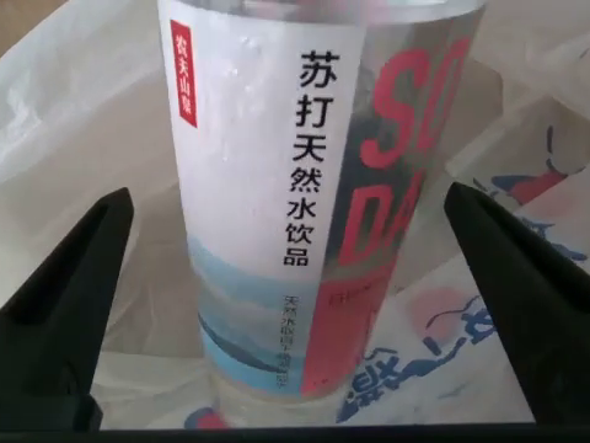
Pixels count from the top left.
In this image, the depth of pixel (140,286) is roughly 18.9 cm.
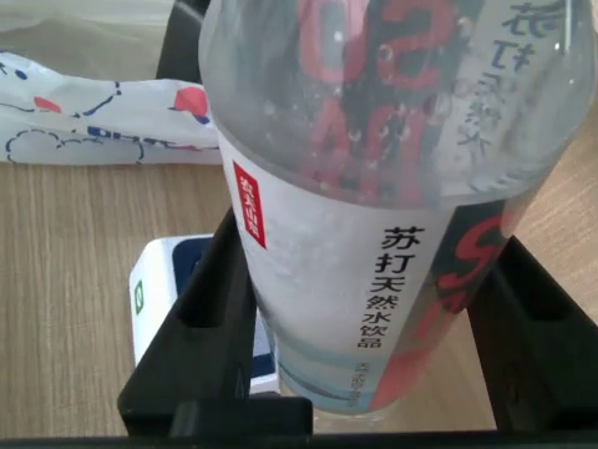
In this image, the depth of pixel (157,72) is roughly 34.7 cm.
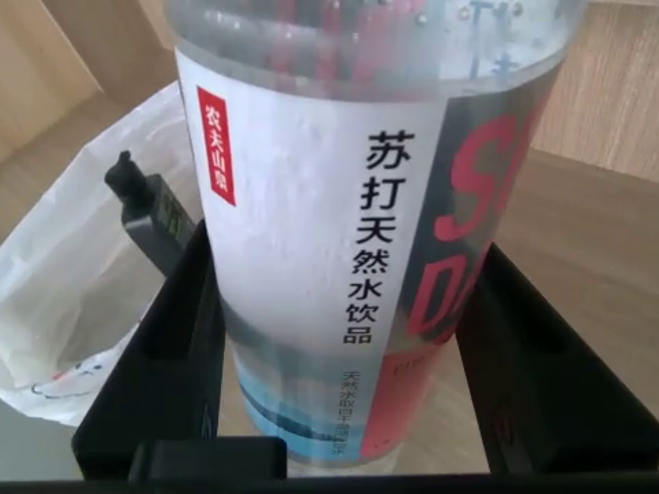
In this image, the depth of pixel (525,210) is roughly 43.3 cm.
